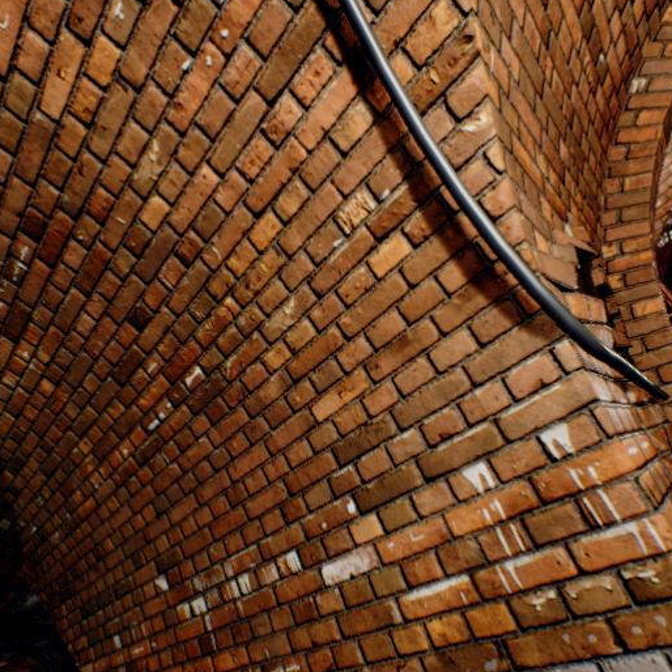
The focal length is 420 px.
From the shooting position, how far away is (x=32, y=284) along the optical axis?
81.3 inches

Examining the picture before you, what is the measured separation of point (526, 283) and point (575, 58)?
133cm

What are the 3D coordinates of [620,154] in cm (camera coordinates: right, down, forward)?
(157, -99, 231)

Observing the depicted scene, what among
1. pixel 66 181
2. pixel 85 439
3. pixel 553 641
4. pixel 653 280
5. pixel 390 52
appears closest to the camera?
pixel 553 641

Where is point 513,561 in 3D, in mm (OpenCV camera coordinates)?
(511, 650, 1140)

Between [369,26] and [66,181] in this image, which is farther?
[66,181]

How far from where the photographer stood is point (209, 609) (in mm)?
2054

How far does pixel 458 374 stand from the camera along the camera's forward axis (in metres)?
1.28

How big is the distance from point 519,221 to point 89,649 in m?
3.85

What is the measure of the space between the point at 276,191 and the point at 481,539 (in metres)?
1.32

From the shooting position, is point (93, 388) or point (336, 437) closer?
point (336, 437)

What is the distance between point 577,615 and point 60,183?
2293mm

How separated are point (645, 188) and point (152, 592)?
3554 mm

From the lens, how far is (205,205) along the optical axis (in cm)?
163

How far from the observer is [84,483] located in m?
2.68

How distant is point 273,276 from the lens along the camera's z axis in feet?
5.30

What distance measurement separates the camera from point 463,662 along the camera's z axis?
1202 millimetres

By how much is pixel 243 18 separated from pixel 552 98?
115 cm

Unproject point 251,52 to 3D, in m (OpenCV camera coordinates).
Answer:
(-0.25, -0.86, 1.36)

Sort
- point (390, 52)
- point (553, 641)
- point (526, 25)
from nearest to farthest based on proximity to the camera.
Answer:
point (553, 641), point (390, 52), point (526, 25)

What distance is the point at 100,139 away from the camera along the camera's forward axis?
162cm

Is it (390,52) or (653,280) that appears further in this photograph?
(653,280)

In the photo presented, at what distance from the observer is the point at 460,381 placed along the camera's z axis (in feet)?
4.19
